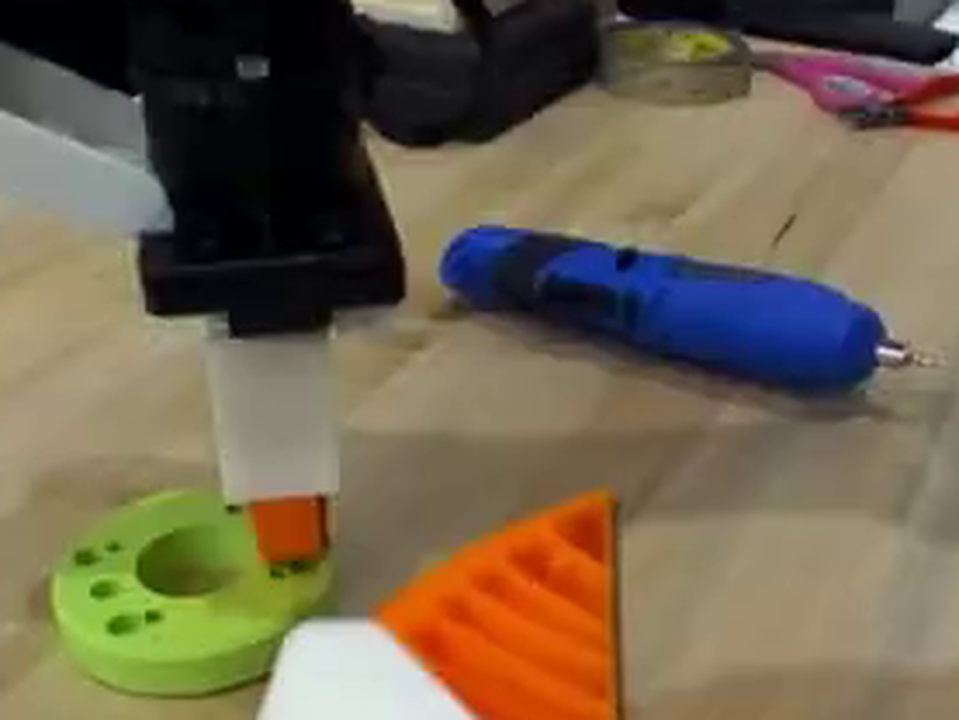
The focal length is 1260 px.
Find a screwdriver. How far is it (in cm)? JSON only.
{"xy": [759, 327], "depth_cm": 52.7}
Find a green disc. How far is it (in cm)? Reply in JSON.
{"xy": [174, 607], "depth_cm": 39.0}
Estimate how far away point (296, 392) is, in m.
0.343
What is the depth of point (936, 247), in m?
0.680
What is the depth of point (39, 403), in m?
0.520
